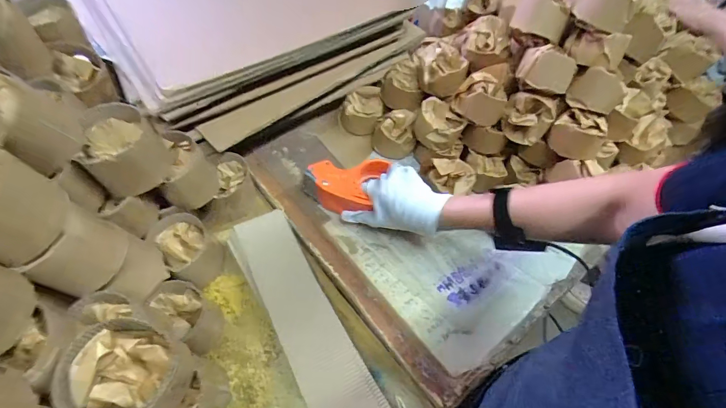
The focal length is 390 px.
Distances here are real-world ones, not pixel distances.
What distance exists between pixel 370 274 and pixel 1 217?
42.3cm

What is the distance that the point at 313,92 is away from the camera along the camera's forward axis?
0.68 meters

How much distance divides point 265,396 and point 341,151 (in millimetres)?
447

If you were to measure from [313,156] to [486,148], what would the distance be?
313 millimetres

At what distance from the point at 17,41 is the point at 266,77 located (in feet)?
0.95

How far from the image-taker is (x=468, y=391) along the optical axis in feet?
1.66

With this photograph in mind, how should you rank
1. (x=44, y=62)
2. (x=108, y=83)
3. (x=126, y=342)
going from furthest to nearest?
(x=108, y=83) > (x=44, y=62) > (x=126, y=342)

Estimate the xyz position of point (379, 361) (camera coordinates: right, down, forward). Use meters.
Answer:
(0.022, 0.211, 0.516)

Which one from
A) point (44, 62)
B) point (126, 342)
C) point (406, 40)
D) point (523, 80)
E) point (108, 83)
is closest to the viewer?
point (126, 342)

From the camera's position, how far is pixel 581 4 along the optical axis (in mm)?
556

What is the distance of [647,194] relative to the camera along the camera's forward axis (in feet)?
1.19

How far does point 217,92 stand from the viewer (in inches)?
22.08

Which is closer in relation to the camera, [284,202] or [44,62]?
[44,62]

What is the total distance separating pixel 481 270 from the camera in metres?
0.60

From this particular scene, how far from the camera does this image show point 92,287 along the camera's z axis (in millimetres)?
401

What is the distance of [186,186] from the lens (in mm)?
507

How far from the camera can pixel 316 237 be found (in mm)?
615

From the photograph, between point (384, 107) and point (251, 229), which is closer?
point (251, 229)

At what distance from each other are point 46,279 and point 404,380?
413 mm

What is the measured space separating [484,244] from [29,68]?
663mm

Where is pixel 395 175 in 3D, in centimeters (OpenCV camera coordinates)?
(4.9, -4.4, 58.8)

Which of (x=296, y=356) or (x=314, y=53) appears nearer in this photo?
(x=296, y=356)

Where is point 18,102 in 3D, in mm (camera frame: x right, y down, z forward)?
(-320, -95, 360)
